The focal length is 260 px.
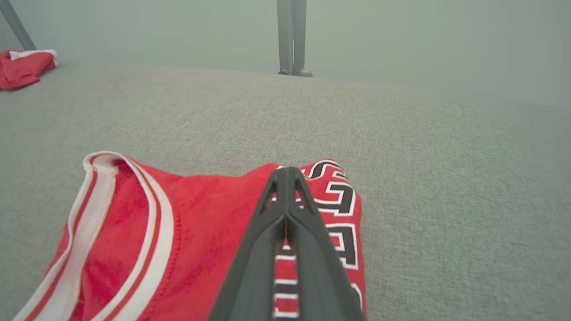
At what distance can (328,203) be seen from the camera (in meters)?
0.174

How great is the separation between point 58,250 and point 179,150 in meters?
0.133

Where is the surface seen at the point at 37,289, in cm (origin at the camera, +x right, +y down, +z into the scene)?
(-17.0, 8.9, 16.6)

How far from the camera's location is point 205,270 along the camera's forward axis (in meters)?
0.163

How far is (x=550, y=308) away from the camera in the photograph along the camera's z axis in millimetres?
166

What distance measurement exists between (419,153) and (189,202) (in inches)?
8.98

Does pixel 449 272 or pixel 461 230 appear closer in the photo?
pixel 449 272

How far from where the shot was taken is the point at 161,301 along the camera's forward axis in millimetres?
154

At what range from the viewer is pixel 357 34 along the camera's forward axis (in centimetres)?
65.1

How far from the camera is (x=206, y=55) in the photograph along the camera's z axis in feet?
2.542

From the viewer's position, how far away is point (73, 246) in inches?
6.93

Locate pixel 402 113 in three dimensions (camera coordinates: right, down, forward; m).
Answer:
(0.147, -0.060, 0.330)

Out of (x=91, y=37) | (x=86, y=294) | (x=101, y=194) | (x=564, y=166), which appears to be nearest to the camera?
(x=86, y=294)

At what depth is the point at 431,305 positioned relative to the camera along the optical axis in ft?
0.553

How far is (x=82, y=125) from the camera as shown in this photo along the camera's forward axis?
0.314 metres

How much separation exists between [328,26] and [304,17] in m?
0.068

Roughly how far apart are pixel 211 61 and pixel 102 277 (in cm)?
73.5

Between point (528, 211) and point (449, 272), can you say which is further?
point (528, 211)

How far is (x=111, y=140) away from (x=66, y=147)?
0.052m

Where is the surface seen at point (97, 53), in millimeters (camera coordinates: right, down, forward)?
(-663, -378, 863)

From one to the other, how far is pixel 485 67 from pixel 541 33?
0.386 feet

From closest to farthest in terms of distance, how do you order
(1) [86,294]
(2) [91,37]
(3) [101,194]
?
1. (1) [86,294]
2. (3) [101,194]
3. (2) [91,37]

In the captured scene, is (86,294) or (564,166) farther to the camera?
(564,166)
